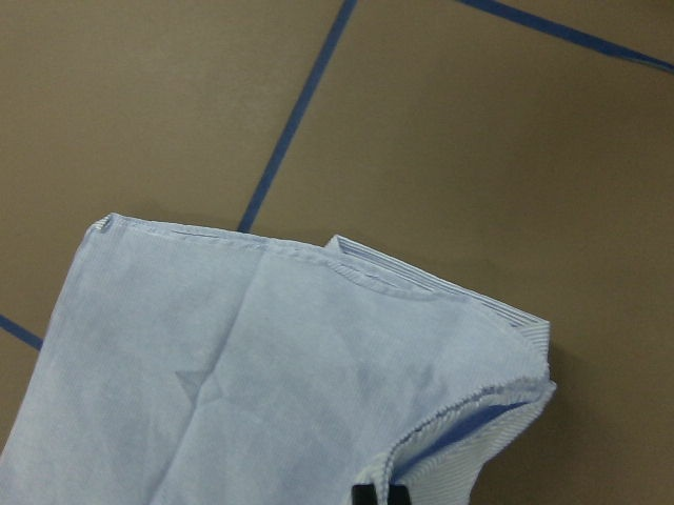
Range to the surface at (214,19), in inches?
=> 16 inches
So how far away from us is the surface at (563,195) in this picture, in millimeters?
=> 338 millimeters
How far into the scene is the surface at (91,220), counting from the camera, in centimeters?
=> 41 centimeters
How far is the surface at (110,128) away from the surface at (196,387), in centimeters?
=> 23 centimeters
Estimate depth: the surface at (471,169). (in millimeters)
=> 351 millimeters
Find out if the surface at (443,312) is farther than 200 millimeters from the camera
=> Yes
